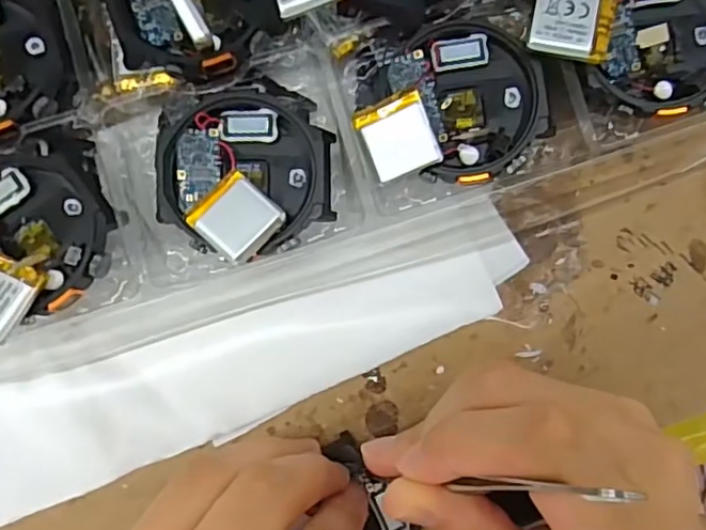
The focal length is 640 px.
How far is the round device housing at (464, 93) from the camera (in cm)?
19.7
